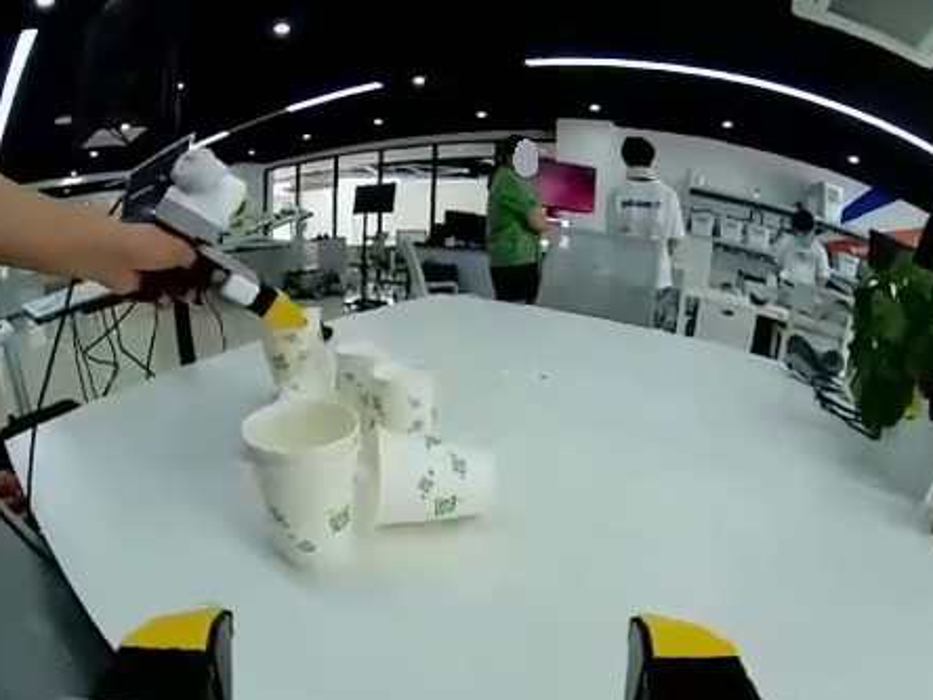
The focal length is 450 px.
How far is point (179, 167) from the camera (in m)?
0.291
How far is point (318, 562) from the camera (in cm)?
26.6
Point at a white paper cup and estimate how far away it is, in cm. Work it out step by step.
Location: (404, 406)
Endpoints: (366, 397), (433, 397)
Size in the image = 433 − 366 = 67 px
Physical size ≈ 5.7 cm
Depth = focal length × physical size / size in the image = 450 × 5.7 / 67 = 38.3 cm
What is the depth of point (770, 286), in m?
2.993
